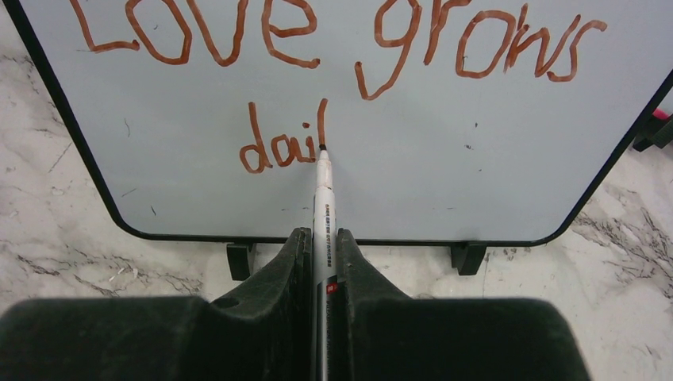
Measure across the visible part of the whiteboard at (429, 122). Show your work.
True span ≈ 29.0 cm
Opposite edges: (66, 122), (633, 122)
Apparent span = 633 - 66 = 567 px
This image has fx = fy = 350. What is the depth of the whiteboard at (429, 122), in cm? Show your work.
Depth = focal length * true span / apparent span = 350 * 29.0 / 567 = 17.9 cm
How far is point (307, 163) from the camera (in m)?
0.189
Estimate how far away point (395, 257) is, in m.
0.260
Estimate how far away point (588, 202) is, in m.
0.286
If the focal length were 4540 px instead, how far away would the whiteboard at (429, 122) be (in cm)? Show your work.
Depth = focal length * true span / apparent span = 4540 * 29.0 / 567 = 232.2 cm
